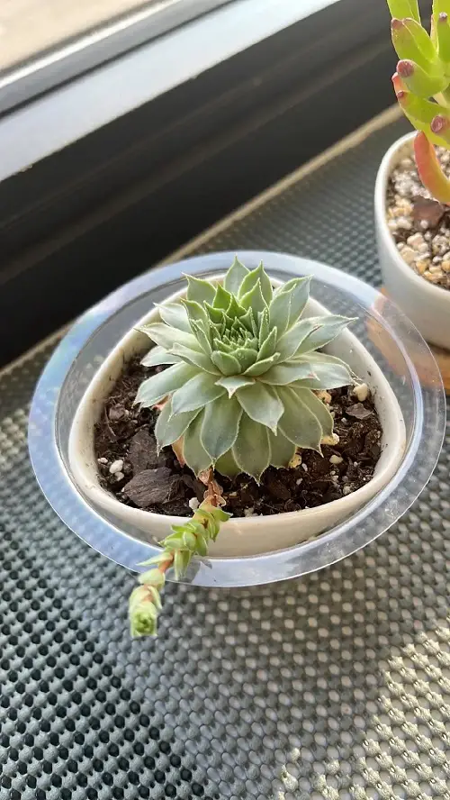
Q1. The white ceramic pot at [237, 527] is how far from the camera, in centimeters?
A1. 26.7 cm.

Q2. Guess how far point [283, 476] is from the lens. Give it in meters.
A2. 0.286 m.

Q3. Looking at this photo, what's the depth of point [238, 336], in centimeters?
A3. 26.4 cm.

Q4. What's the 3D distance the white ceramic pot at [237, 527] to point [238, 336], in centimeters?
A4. 4.8 cm.

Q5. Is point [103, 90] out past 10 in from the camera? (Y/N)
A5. Y.

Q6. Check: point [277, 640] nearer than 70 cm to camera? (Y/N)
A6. Y.

